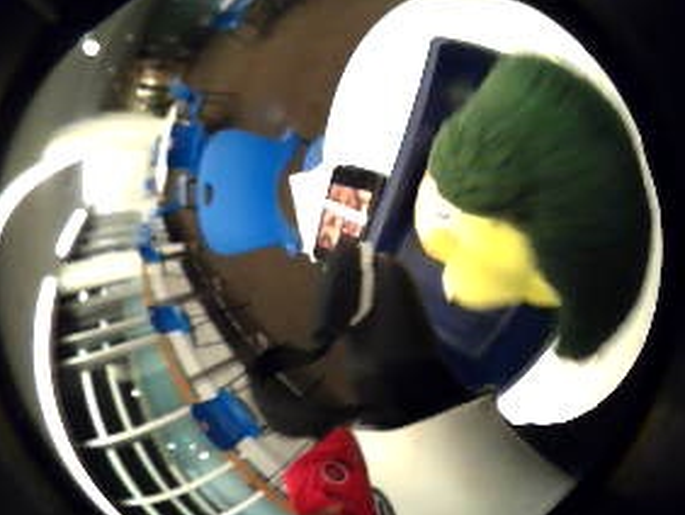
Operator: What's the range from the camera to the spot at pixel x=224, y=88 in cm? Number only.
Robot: 134.9
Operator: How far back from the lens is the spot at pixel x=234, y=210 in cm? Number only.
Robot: 53.9
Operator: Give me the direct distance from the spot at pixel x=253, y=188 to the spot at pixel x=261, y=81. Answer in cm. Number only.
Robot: 158.9
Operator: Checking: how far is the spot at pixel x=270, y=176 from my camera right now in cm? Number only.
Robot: 56.0
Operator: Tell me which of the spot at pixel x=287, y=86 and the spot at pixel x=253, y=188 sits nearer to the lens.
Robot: spot at pixel x=253, y=188
